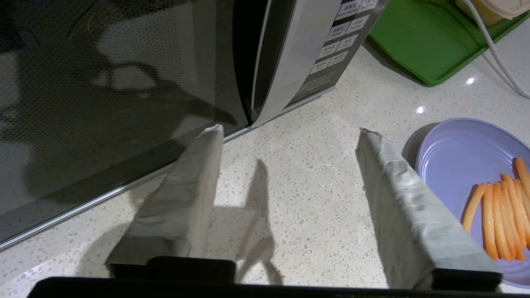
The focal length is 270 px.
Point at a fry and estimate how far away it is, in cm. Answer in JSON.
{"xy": [503, 249], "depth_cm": 28.9}
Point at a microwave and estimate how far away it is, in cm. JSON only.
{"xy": [129, 71], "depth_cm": 14.5}
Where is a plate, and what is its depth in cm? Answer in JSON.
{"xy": [468, 151], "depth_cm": 35.5}
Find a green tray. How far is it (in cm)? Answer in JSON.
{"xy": [425, 33], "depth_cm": 45.7}
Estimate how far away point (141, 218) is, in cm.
7.7
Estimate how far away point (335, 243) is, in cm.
27.6
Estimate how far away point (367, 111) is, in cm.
36.5
